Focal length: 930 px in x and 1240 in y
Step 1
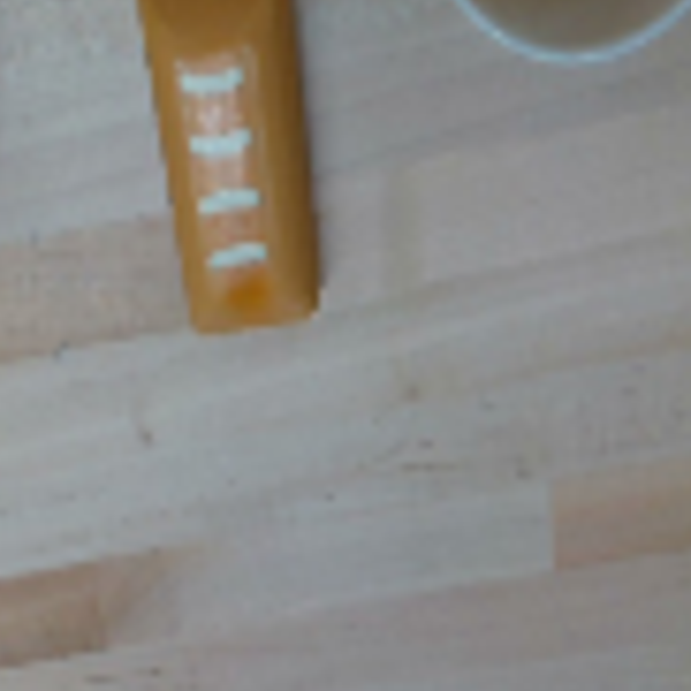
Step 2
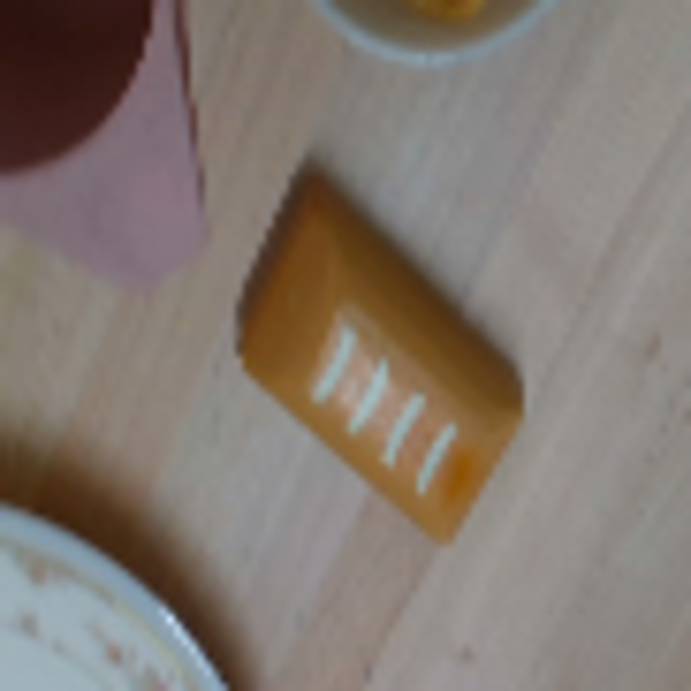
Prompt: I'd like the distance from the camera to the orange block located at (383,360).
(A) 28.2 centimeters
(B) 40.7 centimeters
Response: (A)

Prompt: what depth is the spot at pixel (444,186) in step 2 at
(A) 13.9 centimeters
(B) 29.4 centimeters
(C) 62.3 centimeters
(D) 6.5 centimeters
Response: (B)

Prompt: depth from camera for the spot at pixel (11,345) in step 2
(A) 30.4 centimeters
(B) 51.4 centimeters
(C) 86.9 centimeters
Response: (A)

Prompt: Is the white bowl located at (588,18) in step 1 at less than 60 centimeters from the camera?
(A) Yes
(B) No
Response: (A)

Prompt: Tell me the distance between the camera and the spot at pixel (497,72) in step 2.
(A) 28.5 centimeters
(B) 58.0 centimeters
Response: (A)

